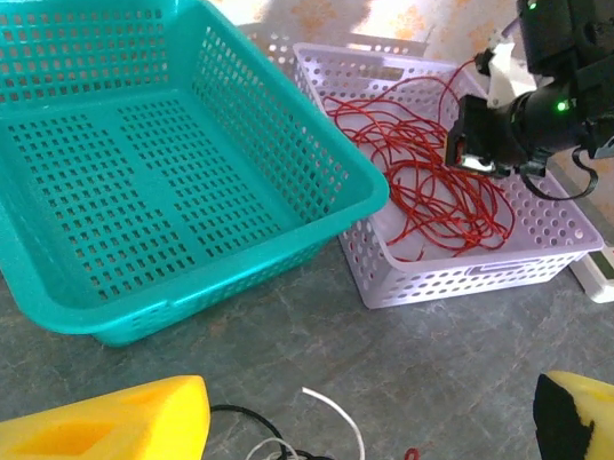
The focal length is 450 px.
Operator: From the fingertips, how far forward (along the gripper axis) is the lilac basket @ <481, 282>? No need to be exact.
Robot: 308 mm.
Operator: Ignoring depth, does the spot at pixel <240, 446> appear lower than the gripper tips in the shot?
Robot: Yes.
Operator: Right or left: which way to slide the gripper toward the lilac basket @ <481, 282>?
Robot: Right.
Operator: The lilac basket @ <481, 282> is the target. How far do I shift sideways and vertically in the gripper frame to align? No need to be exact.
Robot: Right: 113 mm, down: 165 mm.
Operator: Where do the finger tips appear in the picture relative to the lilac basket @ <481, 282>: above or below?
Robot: Below.
